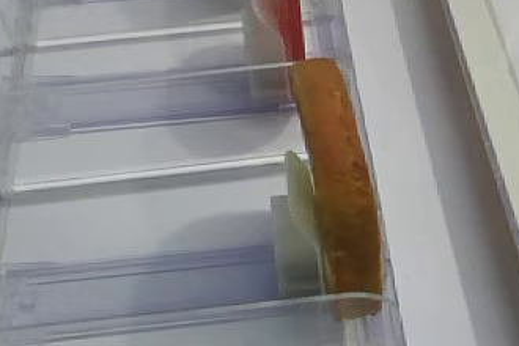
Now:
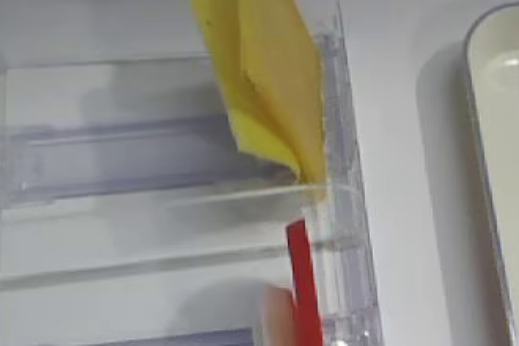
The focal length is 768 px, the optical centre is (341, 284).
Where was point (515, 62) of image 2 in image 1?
out of view
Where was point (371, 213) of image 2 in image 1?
[343, 0]
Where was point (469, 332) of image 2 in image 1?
[424, 64]
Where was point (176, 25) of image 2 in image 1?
out of view
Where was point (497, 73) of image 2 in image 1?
out of view
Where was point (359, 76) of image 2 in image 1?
out of view
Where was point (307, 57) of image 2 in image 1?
out of view
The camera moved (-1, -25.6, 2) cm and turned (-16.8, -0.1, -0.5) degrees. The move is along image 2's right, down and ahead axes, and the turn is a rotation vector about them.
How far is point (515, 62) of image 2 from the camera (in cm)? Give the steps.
Match in image 1: out of view, so can't triangulate
Depth by eye ≈ 38.4 cm
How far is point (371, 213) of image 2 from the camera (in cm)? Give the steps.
Match in image 1: (343, 0)
Lens distortion: small
Corrected for the turn = (343, 0) rotated by (16.8, 0.1, 0.5) degrees = (349, -297)
Shift in y = -297 − 213 = -510 px
Pixels from centre = -297 − 284 = -581 px
Depth = (focal length × move down − pixels from centre × move ahead) / shift = (768 × (-25.6) − (-581) × 2) / (-510) = (-19660.8 − (-1162)) / (-510) = -18498.8 / (-510) = 36.3 cm
